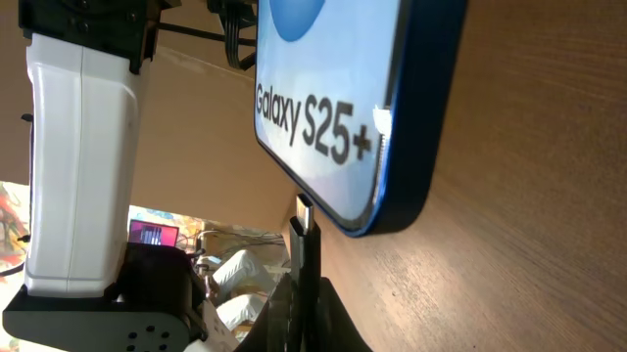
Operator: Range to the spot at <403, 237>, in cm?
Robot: 46.7 centimetres
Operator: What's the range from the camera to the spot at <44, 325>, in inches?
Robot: 9.0 inches
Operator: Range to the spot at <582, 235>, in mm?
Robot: 269 millimetres
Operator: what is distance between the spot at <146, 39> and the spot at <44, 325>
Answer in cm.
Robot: 21.7 centimetres
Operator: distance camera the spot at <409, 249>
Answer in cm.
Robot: 45.0 centimetres
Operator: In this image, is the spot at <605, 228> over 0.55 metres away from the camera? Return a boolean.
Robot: false
